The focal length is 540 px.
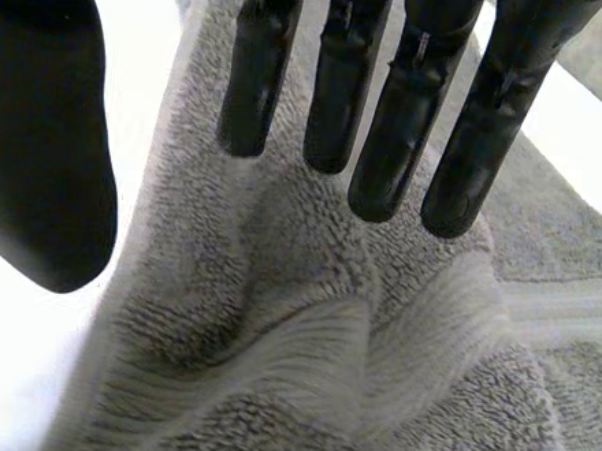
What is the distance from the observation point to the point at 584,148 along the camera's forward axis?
1.727 ft

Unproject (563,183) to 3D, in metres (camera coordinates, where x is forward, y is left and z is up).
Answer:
(0.380, -0.179, 0.028)

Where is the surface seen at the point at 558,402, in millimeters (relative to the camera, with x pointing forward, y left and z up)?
(214, -102, -70)

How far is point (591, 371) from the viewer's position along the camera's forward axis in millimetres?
243

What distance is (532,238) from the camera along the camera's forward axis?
0.303 m

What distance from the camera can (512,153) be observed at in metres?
0.375

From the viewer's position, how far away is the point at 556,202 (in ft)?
1.152

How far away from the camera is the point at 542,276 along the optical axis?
11.05 inches

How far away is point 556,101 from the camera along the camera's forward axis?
590 mm

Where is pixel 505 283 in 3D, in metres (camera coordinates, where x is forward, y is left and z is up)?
(0.264, -0.098, -0.028)

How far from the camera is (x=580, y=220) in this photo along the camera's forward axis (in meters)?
0.343

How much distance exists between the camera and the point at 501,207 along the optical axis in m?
0.313
